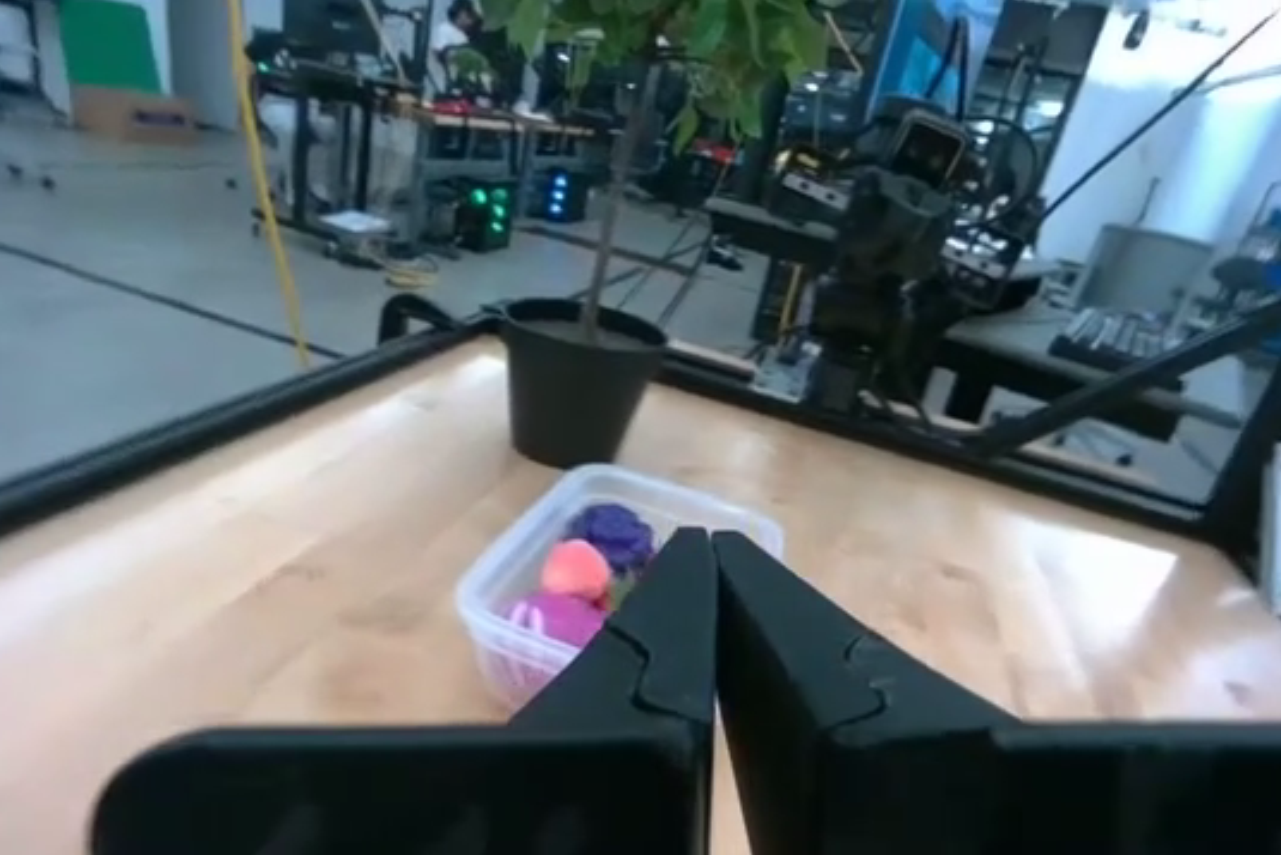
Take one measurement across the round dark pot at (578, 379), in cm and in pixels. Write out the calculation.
True span ≈ 9.8 cm
Edge pixels: (508, 383), (647, 383)
Span in the image = 647 - 508 = 139 px
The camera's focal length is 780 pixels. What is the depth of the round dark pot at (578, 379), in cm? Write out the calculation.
Distance = focal length × true span / span in the image = 780 × 9.8 / 139 = 55.0 cm
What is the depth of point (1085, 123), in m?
4.002
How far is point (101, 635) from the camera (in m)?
0.321
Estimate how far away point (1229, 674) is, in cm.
49.0
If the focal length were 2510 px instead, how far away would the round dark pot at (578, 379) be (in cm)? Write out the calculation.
Distance = focal length × true span / span in the image = 2510 × 9.8 / 139 = 177.0 cm
